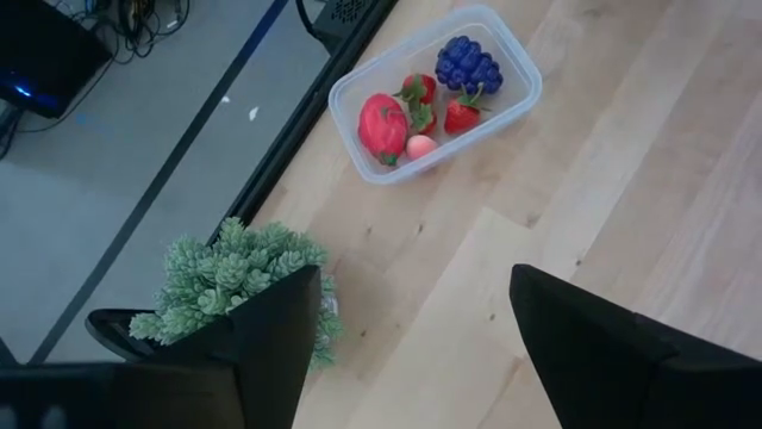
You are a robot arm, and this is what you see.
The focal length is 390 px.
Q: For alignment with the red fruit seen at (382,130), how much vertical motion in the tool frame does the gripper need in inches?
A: up 0.4
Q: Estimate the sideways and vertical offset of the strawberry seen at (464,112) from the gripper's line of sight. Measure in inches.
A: right 2.4, up 1.0
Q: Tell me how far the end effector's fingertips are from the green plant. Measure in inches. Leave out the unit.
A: 7.6
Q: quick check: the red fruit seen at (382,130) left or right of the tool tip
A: left
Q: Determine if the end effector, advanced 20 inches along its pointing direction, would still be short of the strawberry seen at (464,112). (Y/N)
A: N
